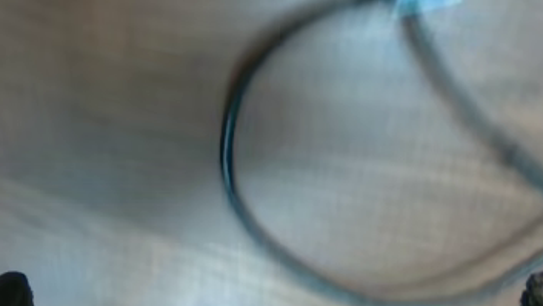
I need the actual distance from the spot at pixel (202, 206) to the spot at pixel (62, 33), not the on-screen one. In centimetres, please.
8.9 centimetres

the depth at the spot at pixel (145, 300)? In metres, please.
0.228 metres

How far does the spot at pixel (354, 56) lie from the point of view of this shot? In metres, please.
0.200 metres

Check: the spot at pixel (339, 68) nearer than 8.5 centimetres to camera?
No

